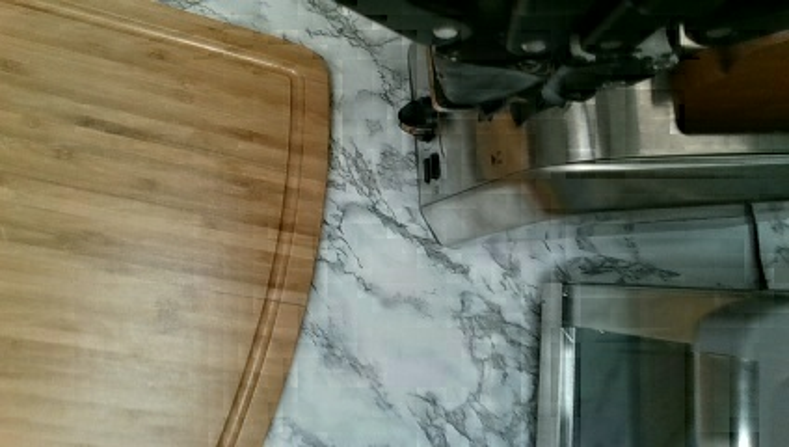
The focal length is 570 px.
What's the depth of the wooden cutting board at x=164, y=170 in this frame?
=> Measured from the camera, the wooden cutting board at x=164, y=170 is 35.1 cm away.
